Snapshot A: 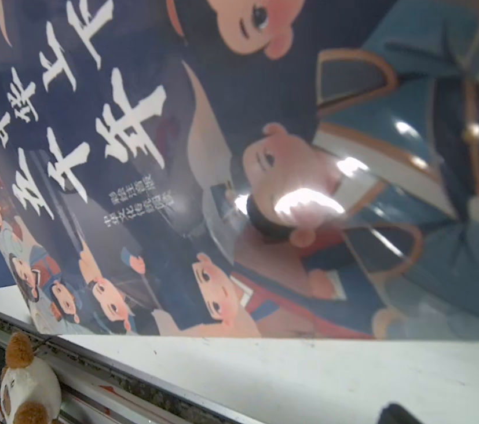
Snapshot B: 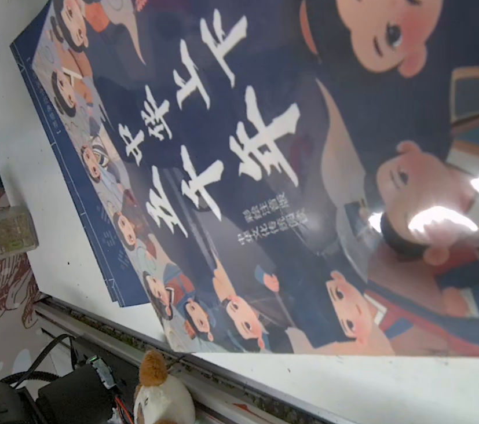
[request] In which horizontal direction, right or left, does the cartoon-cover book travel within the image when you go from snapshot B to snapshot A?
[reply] left
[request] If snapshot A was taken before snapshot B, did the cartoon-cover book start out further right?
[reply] no
